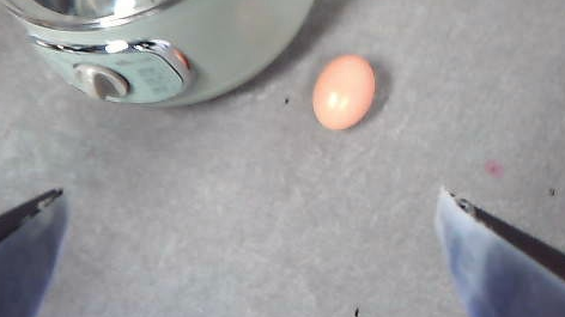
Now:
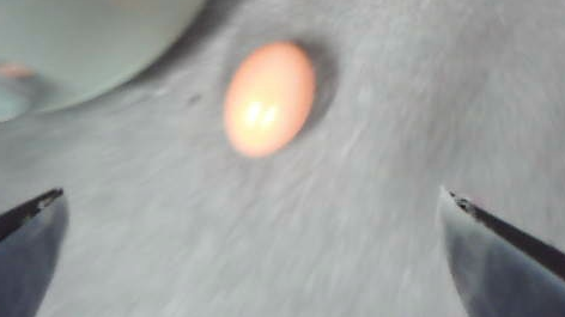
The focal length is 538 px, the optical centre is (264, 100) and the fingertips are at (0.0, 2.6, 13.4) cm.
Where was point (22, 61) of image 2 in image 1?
[187, 52]
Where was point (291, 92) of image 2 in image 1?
[360, 85]
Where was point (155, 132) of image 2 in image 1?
[257, 123]
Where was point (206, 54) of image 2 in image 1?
[295, 71]
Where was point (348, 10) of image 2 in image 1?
[398, 40]
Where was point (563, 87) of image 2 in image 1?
[553, 85]
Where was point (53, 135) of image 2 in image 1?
[186, 126]
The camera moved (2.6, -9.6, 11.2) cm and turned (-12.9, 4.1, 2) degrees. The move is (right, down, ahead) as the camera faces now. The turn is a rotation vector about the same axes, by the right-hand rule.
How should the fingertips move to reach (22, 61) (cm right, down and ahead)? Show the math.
Match in image 1: (187, 52)
Lens distortion: small
With the camera's turn undone = (187, 52) rotated by (12.9, -4.1, -2) degrees = (139, -73)
Parallax in y = -73 − 61 = -134 px
Pixels from centre = -73 − 100 = -173 px
Depth = (focal length × move down − pixels from centre × move ahead) ÷ parallax = (538 × (-9.6) − (-173) × 11.2) ÷ (-134) = (-5164.8 − (-1937.6)) ÷ (-134) = -3227.2 ÷ (-134) = 24.1 cm
Right of the camera = (x − centre x) × depth ÷ focal length = (22 − 264) × 24.1 ÷ 538 = -10.8 cm
Down from the camera = (y − centre y) × depth ÷ focal length = (61 − 100) × 24.1 ÷ 538 = -1.7 cm
From the fingertips = (right, down, depth) − fingertips = (-10.8, -1.7, 24.1) − (0.0, 2.6, 13.4) = (-10.8, -4.3, 10.7) cm
Would closing now pinch that exact spot? no
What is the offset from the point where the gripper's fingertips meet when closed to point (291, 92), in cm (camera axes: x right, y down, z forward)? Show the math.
Match in image 1: (360, 85)
Lens distortion: small
With the camera's turn undone = (360, 85) rotated by (12.9, -4.1, -2) degrees = (320, -41)
Parallax in y = -41 − 92 = -133 px
Pixels from centre = -41 − 100 = -141 px
Depth = (focal length × move down − pixels from centre × move ahead) ÷ parallax = (538 × (-9.6) − (-141) × 11.2) ÷ (-133) = (-5164.8 − (-1579.2)) ÷ (-133) = -3585.6 ÷ (-133) = 27.0 cm
Right of the camera = (x − centre x) × depth ÷ focal length = (291 − 264) × 27.0 ÷ 538 = 1.4 cm
Down from the camera = (y − centre y) × depth ÷ focal length = (92 − 100) × 27.0 ÷ 538 = -0.4 cm
From the fingertips = (right, down, depth) − fingertips = (1.4, -0.4, 27.0) − (0.0, 2.6, 13.4) = (1.4, -3.0, 13.6) cm
Would closing now pinch that exact spot? no
